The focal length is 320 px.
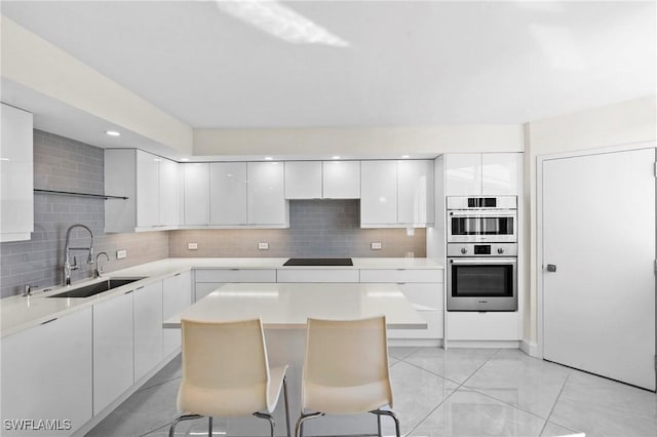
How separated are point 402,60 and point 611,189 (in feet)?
7.80

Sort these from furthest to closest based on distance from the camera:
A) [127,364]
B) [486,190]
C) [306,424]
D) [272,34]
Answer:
[486,190] > [127,364] > [306,424] > [272,34]

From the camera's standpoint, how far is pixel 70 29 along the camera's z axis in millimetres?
1717

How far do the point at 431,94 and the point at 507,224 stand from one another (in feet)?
5.89

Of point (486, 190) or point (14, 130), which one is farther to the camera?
point (486, 190)

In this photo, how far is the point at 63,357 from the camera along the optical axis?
194 cm

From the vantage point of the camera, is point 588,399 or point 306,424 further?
point 588,399

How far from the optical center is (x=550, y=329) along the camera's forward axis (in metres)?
3.28

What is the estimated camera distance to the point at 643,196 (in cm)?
275

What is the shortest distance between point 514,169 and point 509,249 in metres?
0.88

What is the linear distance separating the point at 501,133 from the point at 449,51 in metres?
1.97

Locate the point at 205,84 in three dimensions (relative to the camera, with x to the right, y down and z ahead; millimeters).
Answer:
(-933, -1019, 2438)

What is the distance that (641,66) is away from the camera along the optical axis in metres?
2.21

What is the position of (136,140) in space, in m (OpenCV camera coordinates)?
(-1.75, -0.72, 2.92)

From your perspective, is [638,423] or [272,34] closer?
[272,34]

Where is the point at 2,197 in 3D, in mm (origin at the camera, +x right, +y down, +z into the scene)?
(-1902, -123, 1870)

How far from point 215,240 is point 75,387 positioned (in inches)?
98.2

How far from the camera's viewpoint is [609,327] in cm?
292

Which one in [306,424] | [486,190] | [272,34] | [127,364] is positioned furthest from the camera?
[486,190]

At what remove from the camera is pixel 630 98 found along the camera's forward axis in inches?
111

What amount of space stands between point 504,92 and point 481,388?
8.23 feet

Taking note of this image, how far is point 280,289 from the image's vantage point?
252 centimetres

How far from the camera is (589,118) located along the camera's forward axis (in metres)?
3.05
